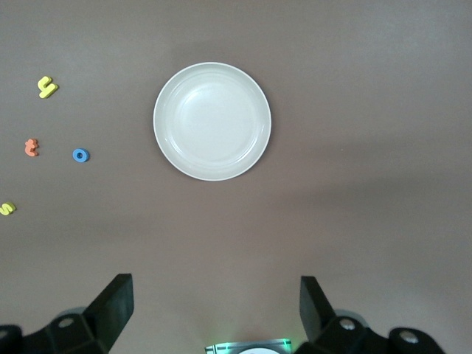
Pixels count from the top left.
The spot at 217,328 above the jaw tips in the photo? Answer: no
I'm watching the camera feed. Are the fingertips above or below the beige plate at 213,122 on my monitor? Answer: below
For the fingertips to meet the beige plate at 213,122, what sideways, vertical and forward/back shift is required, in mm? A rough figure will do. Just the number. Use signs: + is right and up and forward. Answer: -28, 118, 351
